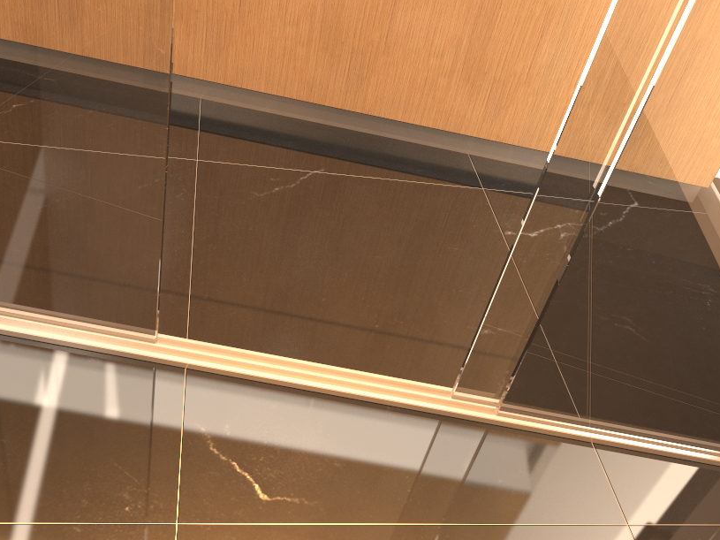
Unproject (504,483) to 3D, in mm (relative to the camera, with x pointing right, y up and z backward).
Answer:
(330, -491, -1807)

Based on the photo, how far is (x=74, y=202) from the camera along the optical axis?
164 cm

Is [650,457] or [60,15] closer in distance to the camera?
[60,15]

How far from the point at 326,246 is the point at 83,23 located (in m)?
1.10

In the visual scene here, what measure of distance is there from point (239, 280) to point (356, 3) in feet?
3.43

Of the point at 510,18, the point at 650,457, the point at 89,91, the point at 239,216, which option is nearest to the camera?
the point at 89,91

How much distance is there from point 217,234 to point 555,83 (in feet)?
4.22

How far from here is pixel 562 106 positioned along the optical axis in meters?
2.76

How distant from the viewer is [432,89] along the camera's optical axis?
2745mm

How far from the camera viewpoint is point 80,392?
5.77 ft

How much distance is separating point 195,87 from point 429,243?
3.53 ft

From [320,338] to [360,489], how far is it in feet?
1.51

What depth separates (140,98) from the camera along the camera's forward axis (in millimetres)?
1481

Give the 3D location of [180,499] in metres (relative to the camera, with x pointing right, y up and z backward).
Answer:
(-0.37, -0.47, -1.61)

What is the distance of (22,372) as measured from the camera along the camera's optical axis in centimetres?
177

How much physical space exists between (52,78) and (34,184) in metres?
0.26

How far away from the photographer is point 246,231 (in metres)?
2.33

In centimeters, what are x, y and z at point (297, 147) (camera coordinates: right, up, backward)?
(-22, 43, -275)

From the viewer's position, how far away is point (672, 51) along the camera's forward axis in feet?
4.39

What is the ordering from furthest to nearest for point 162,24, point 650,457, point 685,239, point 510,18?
point 510,18 → point 650,457 → point 685,239 → point 162,24

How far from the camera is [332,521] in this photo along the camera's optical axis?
164 centimetres

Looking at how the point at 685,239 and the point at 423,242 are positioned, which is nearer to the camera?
the point at 685,239

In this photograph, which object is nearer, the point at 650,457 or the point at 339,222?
the point at 650,457
